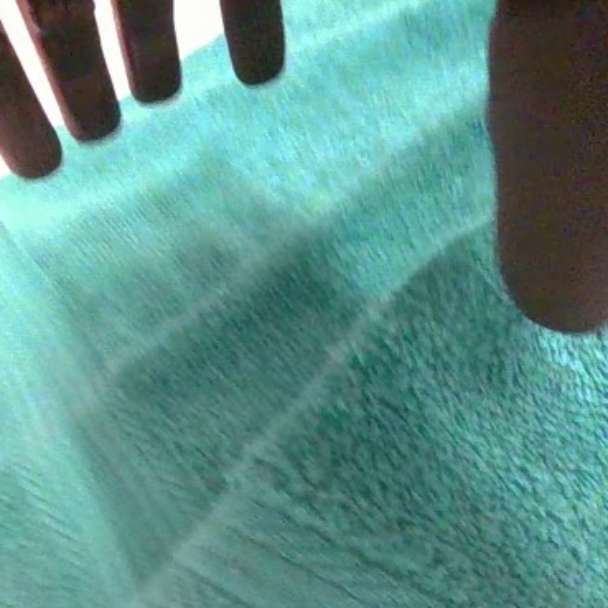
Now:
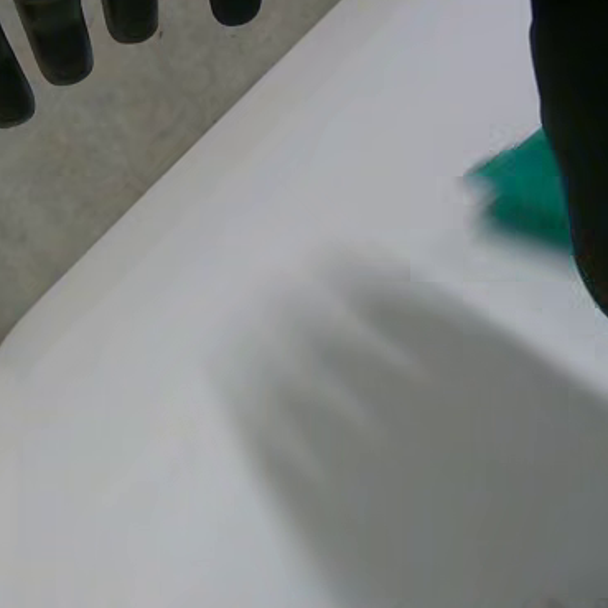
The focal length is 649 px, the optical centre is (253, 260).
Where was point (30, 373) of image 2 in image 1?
out of view
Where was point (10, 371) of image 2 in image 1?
out of view
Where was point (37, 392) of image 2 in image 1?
out of view
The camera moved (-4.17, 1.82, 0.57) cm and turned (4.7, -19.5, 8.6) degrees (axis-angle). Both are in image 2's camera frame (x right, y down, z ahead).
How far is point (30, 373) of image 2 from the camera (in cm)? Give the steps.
In image 1: out of view, so can't triangulate
Estimated depth: about 52.6 cm
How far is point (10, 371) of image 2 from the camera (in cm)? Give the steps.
In image 1: out of view, so can't triangulate
Estimated depth: about 56.6 cm
